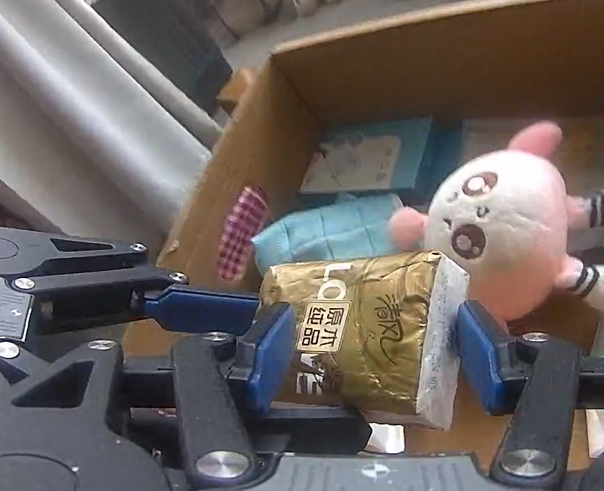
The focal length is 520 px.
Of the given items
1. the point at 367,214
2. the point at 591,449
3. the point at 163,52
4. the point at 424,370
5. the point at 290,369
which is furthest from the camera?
the point at 163,52

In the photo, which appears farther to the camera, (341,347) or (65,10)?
(65,10)

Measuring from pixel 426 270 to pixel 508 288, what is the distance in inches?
5.93

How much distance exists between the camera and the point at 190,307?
0.20 m

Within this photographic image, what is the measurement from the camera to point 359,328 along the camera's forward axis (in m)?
0.13

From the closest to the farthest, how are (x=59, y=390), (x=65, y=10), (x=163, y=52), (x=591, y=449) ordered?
(x=59, y=390)
(x=591, y=449)
(x=65, y=10)
(x=163, y=52)

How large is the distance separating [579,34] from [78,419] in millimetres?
322

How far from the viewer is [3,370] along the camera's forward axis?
0.13 metres

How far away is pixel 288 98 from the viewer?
420 millimetres

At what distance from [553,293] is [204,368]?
0.23m

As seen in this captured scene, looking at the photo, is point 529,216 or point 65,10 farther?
point 65,10

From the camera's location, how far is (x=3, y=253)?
18.4 centimetres

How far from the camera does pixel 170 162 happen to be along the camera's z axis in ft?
4.02

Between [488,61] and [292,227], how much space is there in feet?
0.59

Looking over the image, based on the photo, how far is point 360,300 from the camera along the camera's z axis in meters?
0.14

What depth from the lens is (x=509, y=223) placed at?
9.90 inches

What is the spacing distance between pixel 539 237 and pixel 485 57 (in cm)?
14.1

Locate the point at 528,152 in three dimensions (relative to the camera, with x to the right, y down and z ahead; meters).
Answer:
(0.129, -0.052, 0.277)

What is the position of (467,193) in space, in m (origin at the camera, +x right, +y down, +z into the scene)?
(0.088, -0.027, 0.269)

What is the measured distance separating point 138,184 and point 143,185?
13 millimetres

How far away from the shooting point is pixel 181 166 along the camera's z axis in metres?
1.25

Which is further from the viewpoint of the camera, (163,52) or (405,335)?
(163,52)

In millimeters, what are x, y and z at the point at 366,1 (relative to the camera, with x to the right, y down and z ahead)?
(190, -767, 1519)
